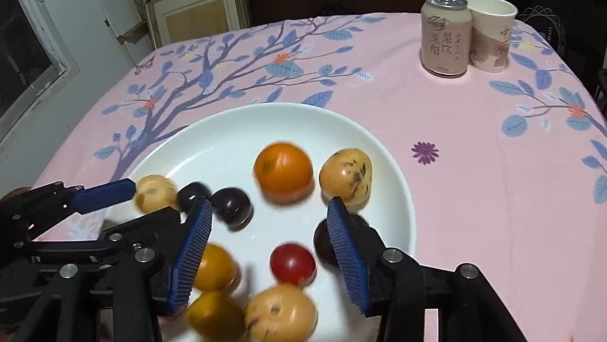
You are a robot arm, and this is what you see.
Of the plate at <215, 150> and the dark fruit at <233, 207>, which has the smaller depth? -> The dark fruit
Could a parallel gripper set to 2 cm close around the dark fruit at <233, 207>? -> No
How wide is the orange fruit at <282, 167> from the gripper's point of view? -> 4.2 cm
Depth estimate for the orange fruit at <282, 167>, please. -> 19.6 cm
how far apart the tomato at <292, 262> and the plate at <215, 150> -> 15.3 cm
